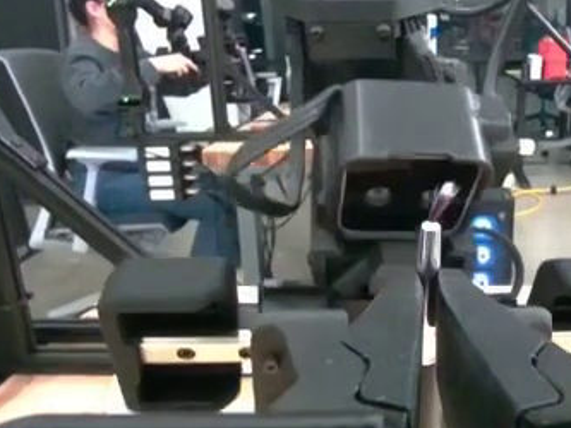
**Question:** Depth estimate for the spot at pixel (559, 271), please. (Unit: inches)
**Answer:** 7.2 inches

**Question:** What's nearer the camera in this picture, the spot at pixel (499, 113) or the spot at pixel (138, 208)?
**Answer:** The spot at pixel (499, 113)

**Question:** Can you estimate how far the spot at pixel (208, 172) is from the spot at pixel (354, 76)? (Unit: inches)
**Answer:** 60.2 inches

